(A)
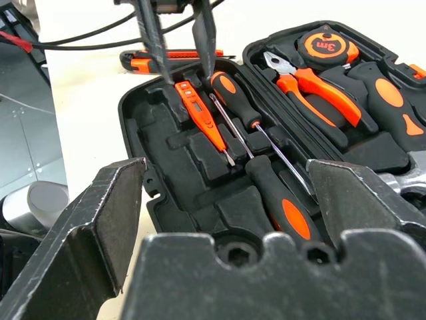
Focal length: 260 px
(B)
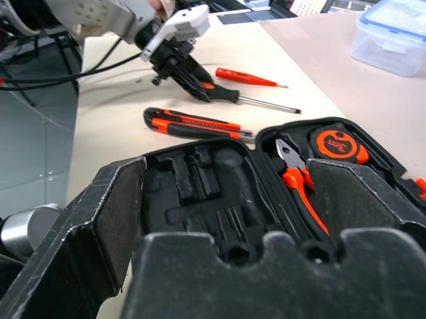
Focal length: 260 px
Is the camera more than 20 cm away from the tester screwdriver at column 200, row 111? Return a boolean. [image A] True
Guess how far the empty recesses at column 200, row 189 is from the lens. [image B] The distance between the lens and the empty recesses at column 200, row 189 is 28.2 cm.
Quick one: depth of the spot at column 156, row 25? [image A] The spot at column 156, row 25 is at a depth of 20.9 cm.
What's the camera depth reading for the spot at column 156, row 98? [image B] Along the camera's viewing axis, the spot at column 156, row 98 is 41.1 cm out.
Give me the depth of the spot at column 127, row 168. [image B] As far as I can tell, the spot at column 127, row 168 is 8.1 cm from the camera.
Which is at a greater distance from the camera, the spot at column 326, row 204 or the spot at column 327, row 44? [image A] Of the spot at column 326, row 204 and the spot at column 327, row 44, the camera is farther from the spot at column 327, row 44.
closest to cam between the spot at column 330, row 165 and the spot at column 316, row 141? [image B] Of the spot at column 330, row 165 and the spot at column 316, row 141, the lower depth value goes to the spot at column 330, row 165.
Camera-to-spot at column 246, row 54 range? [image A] The spot at column 246, row 54 is at a depth of 29.9 cm.
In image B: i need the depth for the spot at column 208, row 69 The distance from the camera to the spot at column 208, row 69 is 46.9 cm.
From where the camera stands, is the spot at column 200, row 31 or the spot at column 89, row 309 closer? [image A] Of the spot at column 89, row 309 and the spot at column 200, row 31, the one nearer the lens is the spot at column 89, row 309.
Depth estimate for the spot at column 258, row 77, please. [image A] The spot at column 258, row 77 lies at roughly 27.4 cm from the camera.
